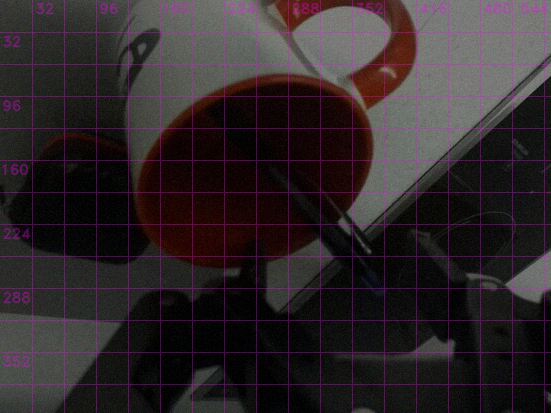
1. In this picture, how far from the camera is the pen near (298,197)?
Approx. 14.5cm.
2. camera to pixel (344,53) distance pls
Approx. 23.6cm.
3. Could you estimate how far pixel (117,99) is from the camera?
Approx. 20.7cm.
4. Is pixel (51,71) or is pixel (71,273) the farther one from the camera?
Pixel (71,273).
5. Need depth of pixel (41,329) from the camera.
Approx. 32.9cm.
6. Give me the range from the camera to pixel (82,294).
Approx. 29.2cm.
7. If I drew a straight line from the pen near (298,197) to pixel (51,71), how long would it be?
Approx. 13.2cm.
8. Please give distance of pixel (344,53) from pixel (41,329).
Approx. 30.5cm.
